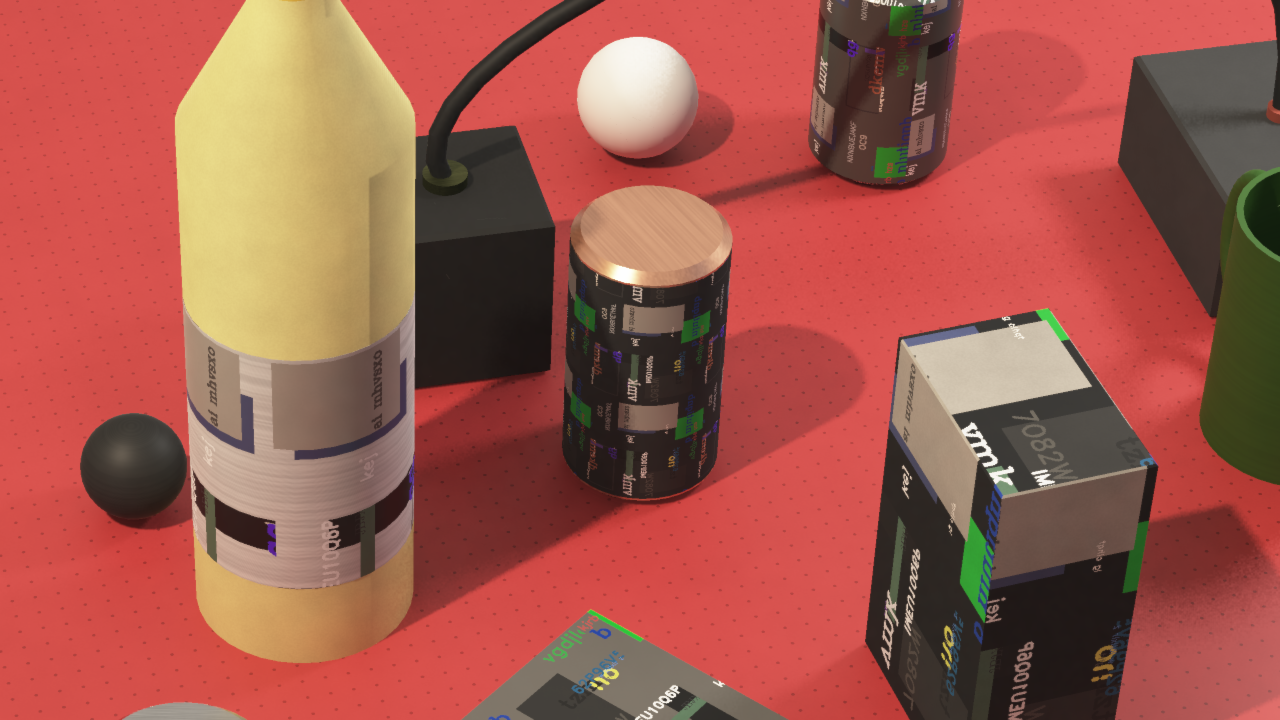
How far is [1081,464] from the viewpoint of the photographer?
1.338 metres

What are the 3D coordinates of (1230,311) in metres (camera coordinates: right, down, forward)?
(0.248, -0.020, 1.554)

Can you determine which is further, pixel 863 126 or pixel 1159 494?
pixel 863 126

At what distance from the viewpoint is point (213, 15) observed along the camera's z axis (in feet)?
5.974

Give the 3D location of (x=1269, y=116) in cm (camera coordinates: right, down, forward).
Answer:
(28.5, -11.0, 167.7)

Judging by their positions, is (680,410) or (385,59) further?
(385,59)

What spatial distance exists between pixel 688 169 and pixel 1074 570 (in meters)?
0.435

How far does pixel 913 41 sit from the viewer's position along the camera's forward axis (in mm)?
1676

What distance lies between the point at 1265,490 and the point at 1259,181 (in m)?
0.132

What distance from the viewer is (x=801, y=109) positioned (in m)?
1.780

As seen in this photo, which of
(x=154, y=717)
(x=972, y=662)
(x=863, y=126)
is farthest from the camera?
(x=863, y=126)

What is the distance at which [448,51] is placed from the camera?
1.805 m

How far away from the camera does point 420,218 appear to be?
5.128 ft

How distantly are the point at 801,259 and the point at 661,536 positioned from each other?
0.203m

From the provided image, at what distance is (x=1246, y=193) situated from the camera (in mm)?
1550

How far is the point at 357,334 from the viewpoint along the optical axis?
1374mm

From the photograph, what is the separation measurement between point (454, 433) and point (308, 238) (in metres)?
0.260
